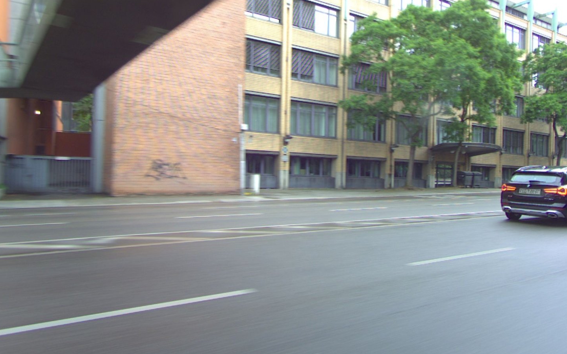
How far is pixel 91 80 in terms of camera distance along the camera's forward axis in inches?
557

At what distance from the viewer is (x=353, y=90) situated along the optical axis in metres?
34.5

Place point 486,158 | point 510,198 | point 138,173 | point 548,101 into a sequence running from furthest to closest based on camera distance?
point 486,158 → point 548,101 → point 138,173 → point 510,198

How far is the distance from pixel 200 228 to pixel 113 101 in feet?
43.3

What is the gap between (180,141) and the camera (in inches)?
827

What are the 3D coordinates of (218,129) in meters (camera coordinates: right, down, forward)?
(-3.80, -2.63, 22.25)

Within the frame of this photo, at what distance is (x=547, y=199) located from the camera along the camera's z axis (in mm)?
10846

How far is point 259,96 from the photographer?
98.5ft

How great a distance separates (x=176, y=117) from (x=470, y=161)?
117 ft

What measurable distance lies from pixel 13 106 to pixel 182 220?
1851 centimetres

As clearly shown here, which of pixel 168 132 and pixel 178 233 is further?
pixel 168 132

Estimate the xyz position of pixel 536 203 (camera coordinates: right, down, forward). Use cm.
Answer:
(662, 65, 1084)

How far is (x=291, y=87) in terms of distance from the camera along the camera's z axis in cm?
3075

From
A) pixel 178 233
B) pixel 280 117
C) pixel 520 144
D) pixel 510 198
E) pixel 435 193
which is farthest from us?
pixel 520 144

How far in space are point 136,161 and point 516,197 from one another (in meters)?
16.4

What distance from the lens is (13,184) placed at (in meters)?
19.8

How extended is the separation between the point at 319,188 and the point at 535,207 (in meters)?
18.5

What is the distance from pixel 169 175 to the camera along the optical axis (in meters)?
20.6

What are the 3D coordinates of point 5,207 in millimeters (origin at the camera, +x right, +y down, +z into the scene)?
(-10259, 1089, 13519)

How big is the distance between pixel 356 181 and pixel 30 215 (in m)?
28.1

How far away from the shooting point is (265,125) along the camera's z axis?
29.9m

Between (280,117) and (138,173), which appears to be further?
(280,117)

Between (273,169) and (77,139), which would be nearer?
(273,169)
